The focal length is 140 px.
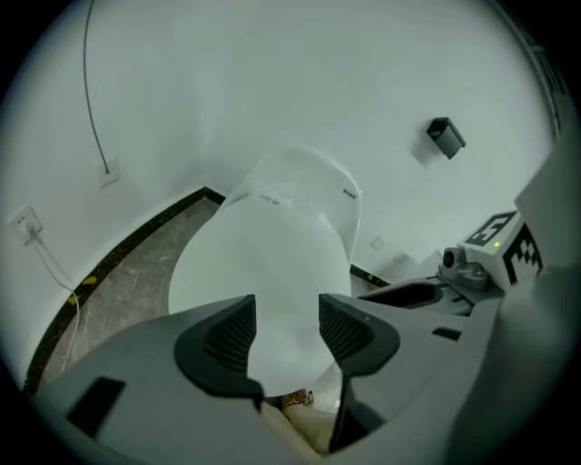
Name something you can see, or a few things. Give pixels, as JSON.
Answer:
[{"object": "white toilet lid", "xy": [271, 264]}]

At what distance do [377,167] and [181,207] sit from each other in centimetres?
118.0

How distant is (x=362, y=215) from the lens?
0.761 m

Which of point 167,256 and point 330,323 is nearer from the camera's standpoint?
point 330,323

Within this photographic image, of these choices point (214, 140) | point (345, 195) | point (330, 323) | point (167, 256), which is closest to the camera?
point (330, 323)

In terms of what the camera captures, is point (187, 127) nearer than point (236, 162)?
Yes

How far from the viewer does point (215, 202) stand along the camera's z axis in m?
0.938

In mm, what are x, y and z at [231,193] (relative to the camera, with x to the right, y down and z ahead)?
(-171, -106, 372)

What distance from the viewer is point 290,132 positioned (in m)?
0.605

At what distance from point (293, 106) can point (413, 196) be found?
791 millimetres

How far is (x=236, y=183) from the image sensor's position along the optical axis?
849 millimetres

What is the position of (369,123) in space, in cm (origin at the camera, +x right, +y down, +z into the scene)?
(36.5, -49.9, 48.5)

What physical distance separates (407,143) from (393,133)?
3.41 inches

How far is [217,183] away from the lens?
0.884 m

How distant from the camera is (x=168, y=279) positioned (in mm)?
505

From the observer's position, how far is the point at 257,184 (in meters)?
0.403

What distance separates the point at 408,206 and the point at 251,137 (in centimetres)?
97.1

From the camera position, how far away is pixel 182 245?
0.641m
